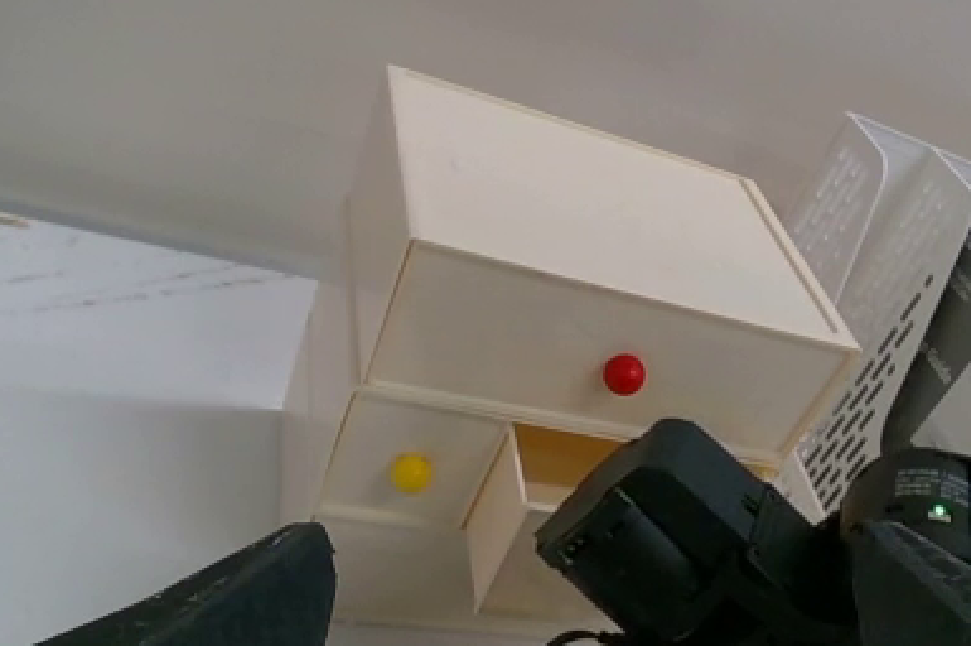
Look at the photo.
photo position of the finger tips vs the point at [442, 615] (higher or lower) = higher
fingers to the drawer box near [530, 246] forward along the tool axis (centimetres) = 24.6
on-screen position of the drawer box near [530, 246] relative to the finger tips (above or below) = above
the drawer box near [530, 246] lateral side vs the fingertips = left
